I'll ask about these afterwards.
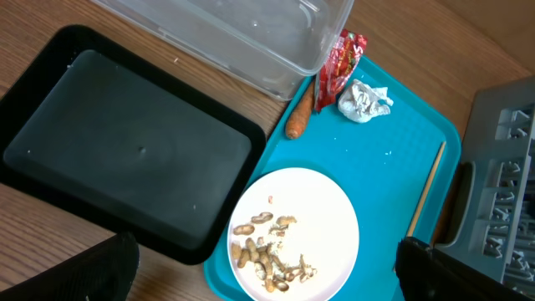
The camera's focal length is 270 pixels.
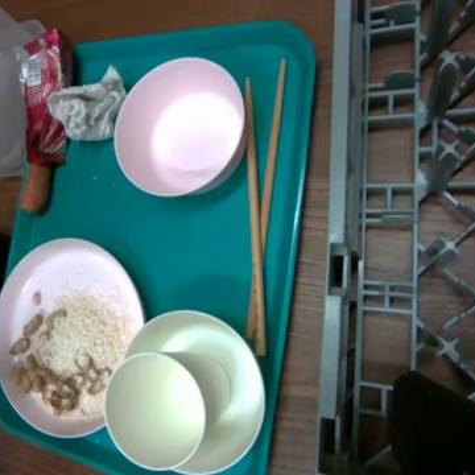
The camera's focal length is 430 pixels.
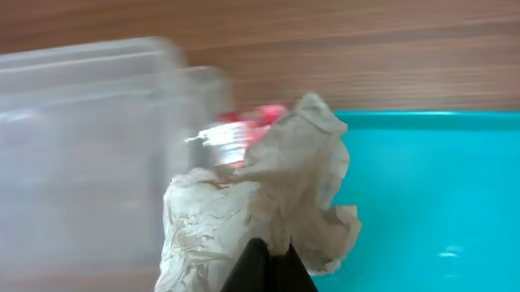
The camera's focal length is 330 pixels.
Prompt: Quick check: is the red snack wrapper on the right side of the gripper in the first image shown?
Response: Yes.

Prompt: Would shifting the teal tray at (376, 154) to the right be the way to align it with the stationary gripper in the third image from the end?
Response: No.

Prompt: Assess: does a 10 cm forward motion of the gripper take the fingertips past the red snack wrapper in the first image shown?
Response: No.

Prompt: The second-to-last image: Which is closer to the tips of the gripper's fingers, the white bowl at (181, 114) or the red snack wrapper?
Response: white bowl

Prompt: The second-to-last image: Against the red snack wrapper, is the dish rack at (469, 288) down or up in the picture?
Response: down

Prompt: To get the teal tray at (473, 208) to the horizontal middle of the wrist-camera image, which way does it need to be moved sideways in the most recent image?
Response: left

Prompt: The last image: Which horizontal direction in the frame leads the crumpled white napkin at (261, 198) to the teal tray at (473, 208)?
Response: right

